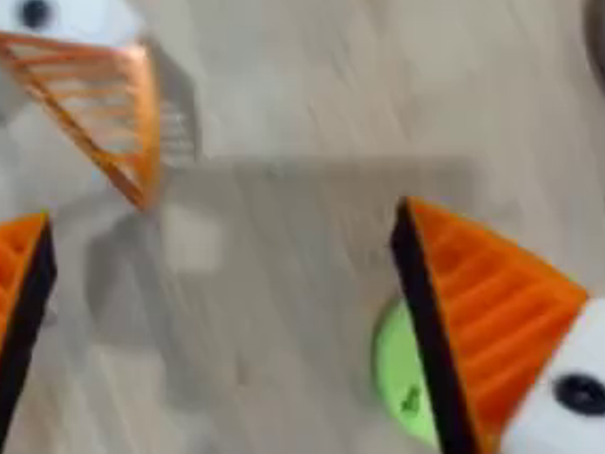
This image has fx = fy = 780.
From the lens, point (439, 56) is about 417 mm away.
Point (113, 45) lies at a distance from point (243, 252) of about 203 mm.
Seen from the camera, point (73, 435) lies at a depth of 419 mm.
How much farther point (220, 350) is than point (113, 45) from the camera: 194 mm.
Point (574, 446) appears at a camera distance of 122 mm.
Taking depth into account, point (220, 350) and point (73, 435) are 93 mm apart.
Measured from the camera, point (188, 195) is 411 mm away.
